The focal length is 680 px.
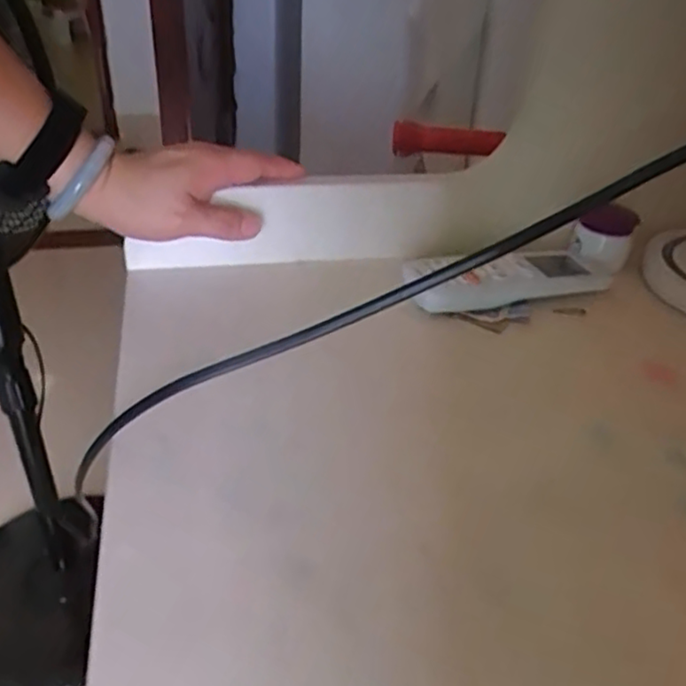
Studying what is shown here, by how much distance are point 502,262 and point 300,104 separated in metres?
1.461

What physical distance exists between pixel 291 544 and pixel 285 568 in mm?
12

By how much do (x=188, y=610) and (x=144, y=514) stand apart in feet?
0.181

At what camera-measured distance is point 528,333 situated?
458 mm

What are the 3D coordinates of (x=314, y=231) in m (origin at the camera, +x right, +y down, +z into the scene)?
(-0.022, -0.083, 0.510)

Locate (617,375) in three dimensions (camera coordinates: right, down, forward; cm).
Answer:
(17.1, 2.0, 42.6)

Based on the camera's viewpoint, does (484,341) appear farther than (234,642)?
Yes

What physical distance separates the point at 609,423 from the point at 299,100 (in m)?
1.592

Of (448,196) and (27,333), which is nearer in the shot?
(448,196)

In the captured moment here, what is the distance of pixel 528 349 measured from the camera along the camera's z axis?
44.1 cm

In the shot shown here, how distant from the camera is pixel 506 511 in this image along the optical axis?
332 millimetres

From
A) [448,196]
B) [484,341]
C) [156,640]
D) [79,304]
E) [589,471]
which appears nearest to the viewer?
[156,640]

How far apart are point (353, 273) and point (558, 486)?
0.796 ft

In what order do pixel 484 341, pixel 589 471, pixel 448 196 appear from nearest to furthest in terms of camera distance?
1. pixel 589 471
2. pixel 484 341
3. pixel 448 196

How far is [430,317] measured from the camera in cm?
46.7

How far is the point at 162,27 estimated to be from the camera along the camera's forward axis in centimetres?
115.4

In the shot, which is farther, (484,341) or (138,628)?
(484,341)

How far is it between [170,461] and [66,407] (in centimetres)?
66.1

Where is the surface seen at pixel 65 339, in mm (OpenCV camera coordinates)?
(-370, -5, 909)

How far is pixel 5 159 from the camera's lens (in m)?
0.426

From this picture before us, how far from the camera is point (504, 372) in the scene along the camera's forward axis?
0.418 metres

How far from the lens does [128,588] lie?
29.2 centimetres

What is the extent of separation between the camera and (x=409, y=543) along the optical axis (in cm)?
31.5
